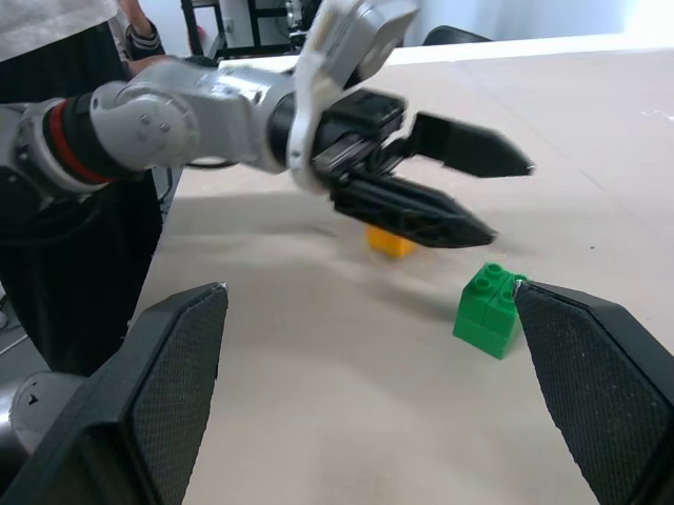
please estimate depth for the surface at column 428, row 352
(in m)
0.230 m

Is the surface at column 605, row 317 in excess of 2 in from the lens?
yes

